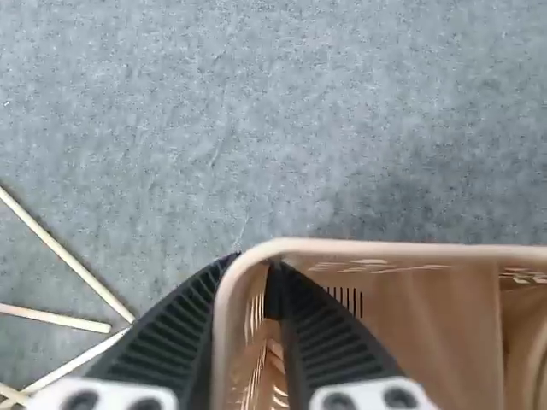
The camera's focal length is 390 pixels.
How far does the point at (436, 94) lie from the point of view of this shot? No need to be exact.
27 centimetres
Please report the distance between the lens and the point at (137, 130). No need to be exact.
30 centimetres
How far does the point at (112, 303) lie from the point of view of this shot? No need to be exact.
28 centimetres
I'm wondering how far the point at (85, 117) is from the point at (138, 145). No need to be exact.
5 centimetres
